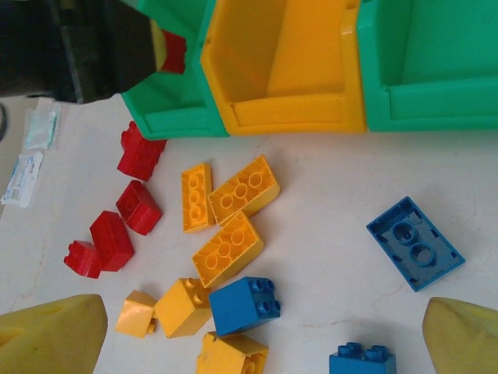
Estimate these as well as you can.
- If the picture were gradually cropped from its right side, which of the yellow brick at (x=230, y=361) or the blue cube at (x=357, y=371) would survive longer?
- The yellow brick.
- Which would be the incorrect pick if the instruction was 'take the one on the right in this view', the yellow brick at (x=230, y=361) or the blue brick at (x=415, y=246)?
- The yellow brick.
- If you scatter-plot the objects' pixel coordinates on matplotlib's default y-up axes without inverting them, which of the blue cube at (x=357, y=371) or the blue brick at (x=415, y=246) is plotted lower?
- The blue brick.
